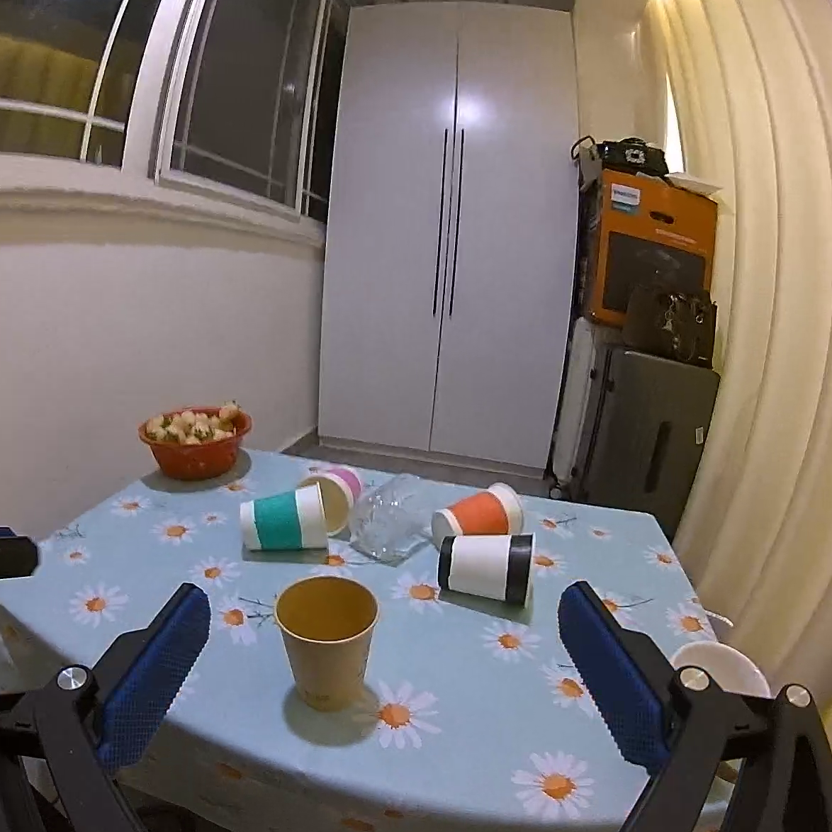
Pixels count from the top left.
- To pan the camera from the orange cup at column 494, row 511 toward the brown paper cup at column 324, row 616, which way should it not turn, right or left?
- right
- Suppose the teal-banded cup at column 289, row 521 leans over sideways onto the orange cup at column 494, row 511. Which side of the teal-banded cup at column 289, row 521 should be propped, left or right, camera's view?
- right
- Sweeping sideways from the photo's centre, which direction gets you to the edge without ever passing the orange bowl at column 207, row 460, left or right?
- right
